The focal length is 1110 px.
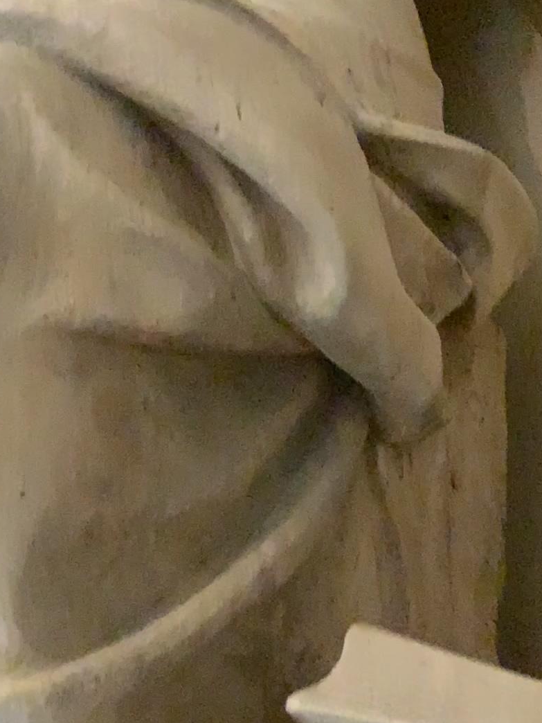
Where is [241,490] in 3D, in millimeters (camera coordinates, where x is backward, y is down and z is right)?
(-1214, 142, -33)

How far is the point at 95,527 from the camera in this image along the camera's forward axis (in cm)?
106

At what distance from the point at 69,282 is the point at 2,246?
0.23ft

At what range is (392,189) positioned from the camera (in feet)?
4.58

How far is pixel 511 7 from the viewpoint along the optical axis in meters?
2.25

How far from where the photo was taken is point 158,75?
43.1 inches

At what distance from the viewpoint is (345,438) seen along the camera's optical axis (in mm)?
1309

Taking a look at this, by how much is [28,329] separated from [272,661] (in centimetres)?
52

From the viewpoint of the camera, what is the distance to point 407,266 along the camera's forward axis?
138cm

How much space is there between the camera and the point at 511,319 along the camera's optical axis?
6.42 feet

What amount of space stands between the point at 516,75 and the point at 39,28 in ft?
4.27

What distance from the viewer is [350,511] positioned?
1375 millimetres

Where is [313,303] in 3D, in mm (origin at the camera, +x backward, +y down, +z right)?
(-1145, -60, 45)

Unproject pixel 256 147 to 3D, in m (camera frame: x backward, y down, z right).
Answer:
(-1.11, -0.21, -0.01)

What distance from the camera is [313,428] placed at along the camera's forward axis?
4.34 feet
